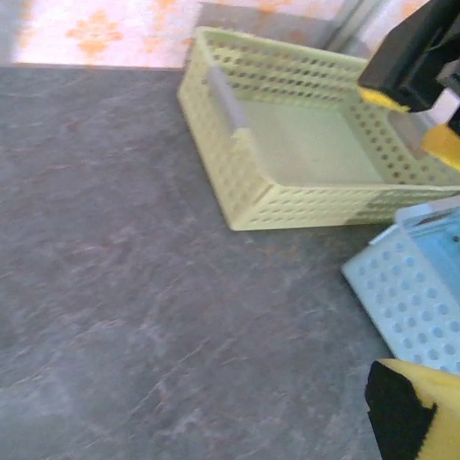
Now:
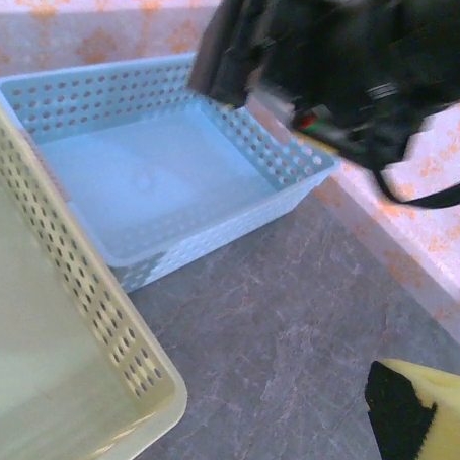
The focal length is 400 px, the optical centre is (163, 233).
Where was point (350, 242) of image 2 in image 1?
hidden
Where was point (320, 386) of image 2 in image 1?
hidden
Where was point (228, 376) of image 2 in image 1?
[294, 401]
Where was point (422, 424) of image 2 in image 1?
on the gripper
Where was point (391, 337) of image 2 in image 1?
out of view
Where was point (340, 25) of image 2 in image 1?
out of view
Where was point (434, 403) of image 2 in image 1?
on the gripper
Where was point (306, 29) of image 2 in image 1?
out of view
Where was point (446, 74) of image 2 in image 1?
moved
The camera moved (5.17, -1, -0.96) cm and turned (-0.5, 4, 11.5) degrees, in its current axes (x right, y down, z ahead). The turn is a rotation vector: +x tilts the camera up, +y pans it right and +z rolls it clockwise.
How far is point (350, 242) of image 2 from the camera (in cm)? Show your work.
Same point in image 1: hidden, so can't triangulate
Estimated depth ≈ 47.5 cm
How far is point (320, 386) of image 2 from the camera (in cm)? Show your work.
Same point in image 1: hidden, so can't triangulate
Estimated depth ≈ 35.3 cm
